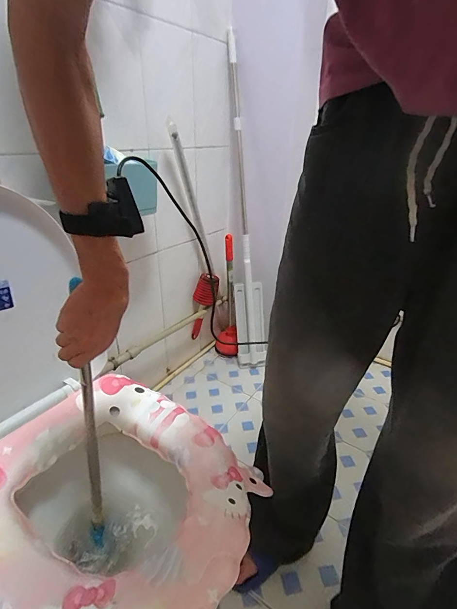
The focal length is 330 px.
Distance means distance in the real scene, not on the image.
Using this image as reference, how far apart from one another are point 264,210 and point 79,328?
92.8 centimetres

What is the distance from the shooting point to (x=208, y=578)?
0.39 m

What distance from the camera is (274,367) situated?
0.55 metres

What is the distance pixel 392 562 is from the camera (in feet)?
1.81

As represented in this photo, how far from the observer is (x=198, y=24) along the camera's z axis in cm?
100.3

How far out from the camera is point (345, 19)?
232mm

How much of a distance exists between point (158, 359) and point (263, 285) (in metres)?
0.49

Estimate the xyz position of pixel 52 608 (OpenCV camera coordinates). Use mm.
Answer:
(-190, 328, 358)

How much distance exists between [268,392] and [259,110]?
3.140 feet

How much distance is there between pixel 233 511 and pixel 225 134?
1.17m

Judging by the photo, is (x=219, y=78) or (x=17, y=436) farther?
(x=219, y=78)

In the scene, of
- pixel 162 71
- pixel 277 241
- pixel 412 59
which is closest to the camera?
pixel 412 59

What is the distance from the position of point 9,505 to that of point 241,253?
0.99 meters

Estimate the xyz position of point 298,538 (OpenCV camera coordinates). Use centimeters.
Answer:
(15.2, 50.7, 71.7)

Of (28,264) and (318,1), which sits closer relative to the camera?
(28,264)

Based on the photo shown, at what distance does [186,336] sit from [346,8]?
1230 mm

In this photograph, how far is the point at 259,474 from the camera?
56.7cm

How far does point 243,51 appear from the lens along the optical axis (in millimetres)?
1084

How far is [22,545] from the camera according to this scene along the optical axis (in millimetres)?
422

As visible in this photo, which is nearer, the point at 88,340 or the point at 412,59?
the point at 412,59

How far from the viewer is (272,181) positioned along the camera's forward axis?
1171mm

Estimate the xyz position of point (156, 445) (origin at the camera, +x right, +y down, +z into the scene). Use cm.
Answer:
(-12.5, 24.8, 58.0)

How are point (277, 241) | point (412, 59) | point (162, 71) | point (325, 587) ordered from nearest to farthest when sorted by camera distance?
point (412, 59) → point (325, 587) → point (162, 71) → point (277, 241)
